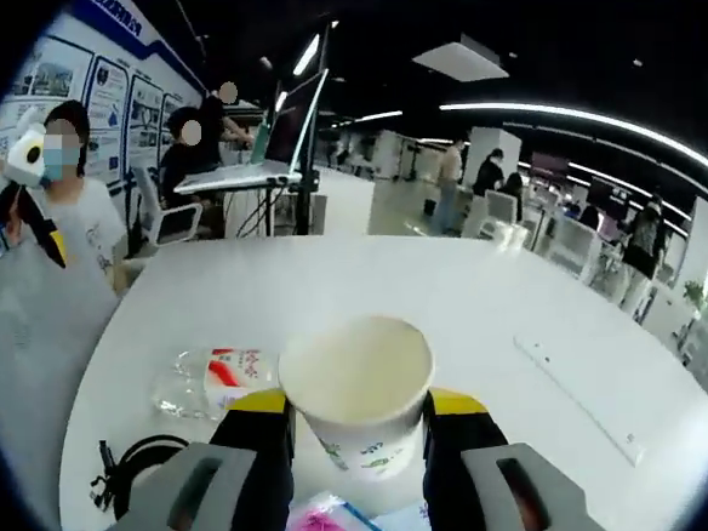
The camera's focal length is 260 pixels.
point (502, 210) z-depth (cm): 236.3
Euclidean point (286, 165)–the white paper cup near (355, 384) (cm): 50.6
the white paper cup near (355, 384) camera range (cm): 8.8
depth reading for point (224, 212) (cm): 170.3
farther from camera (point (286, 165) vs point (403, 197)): point (403, 197)
